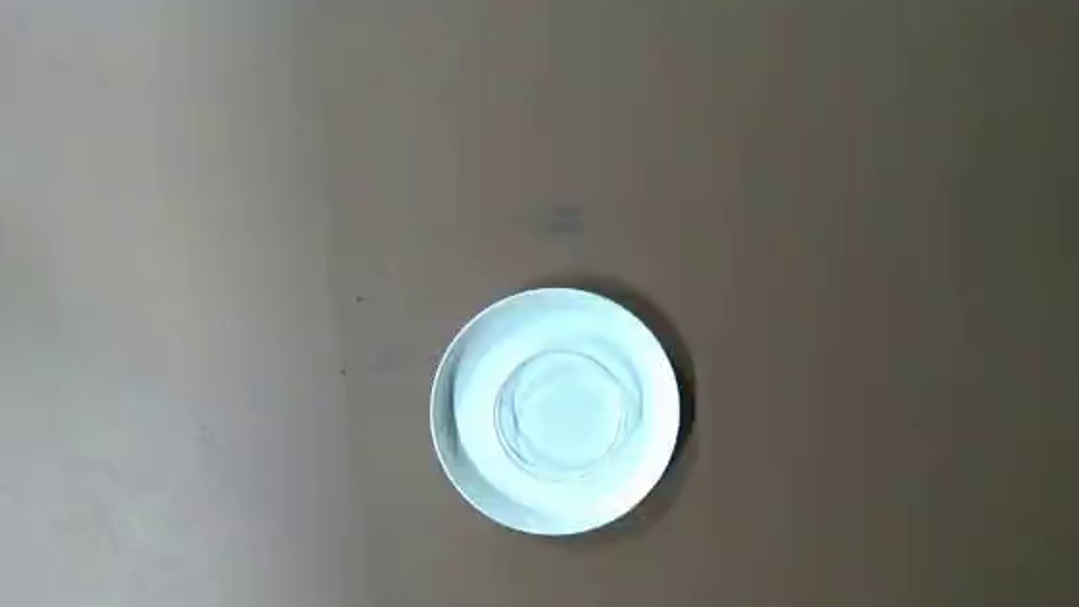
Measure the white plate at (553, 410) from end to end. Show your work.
Actual size ≈ 18.4 cm
Endpoints: (431, 412), (678, 412)
Apparent size = 678 − 431 = 247 px
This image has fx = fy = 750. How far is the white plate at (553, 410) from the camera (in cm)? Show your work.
Distance = focal length × actual size ÷ apparent size = 750 × 18.4 ÷ 247 = 55.9 cm
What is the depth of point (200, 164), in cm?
54.5
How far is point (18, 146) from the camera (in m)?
0.54
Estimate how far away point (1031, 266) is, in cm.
55.3
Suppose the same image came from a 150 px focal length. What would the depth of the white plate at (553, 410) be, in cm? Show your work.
Distance = focal length × actual size ÷ apparent size = 150 × 18.4 ÷ 247 = 11.2 cm
